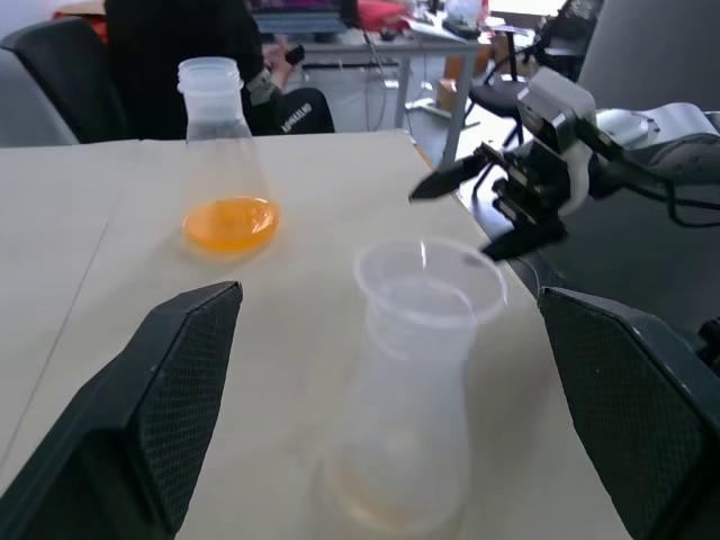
the point at <226, 230> range from camera (centimeters) = 43.8
depth order the point at <676, 137> vs the point at <637, 363> - farther = point at <676, 137>
the point at <226, 230> → the point at <567, 115> length (centimeters) = 31.3
the point at <567, 115> observed depth (centimeters) = 27.8
estimated 3D distance, the point at <701, 376> to the point at <637, 363> (centimeters) = 0.8
nearer the camera, the point at <219, 122> or the point at <633, 522> = point at <633, 522>
